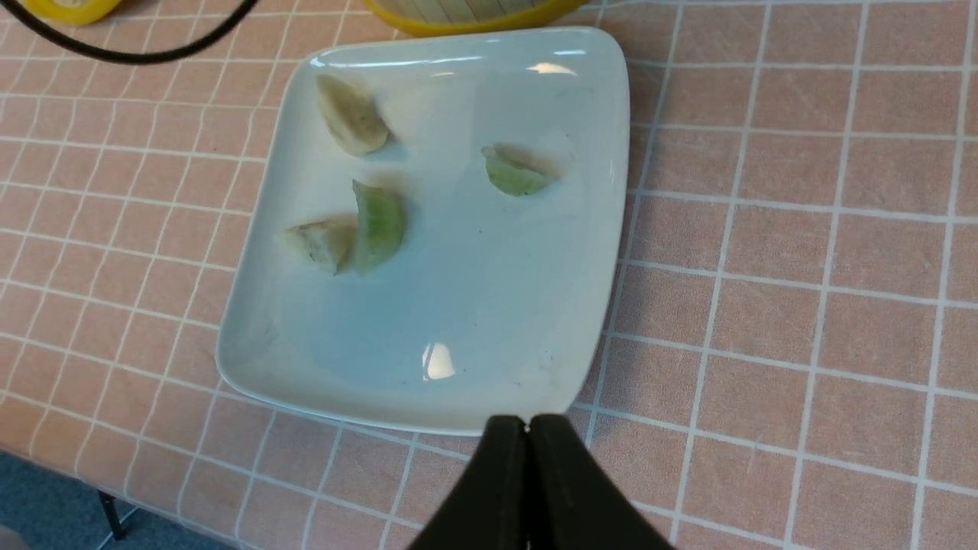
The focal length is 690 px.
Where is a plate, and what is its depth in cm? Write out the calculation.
Position in the image: (439, 342)
Opposite edges: (394, 427), (465, 36)
Size in pixels = √((465 − 394)² + (427 − 36)²) = 397 px
Physical size ≈ 23.4 cm
Distance from the camera = focal length × physical size ÷ size in pixels = 690 × 23.4 ÷ 397 = 40.7 cm
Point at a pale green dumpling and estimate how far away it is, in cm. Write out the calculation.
Position in the image: (382, 218)
Opposite edges: (380, 188), (380, 264)
Size in pixels = 264 − 188 = 76 px
Physical size ≈ 4.5 cm
Distance from the camera = focal length × physical size ÷ size in pixels = 690 × 4.5 ÷ 76 = 40.9 cm
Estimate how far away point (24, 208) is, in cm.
56.3
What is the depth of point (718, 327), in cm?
33.3
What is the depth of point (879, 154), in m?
0.331
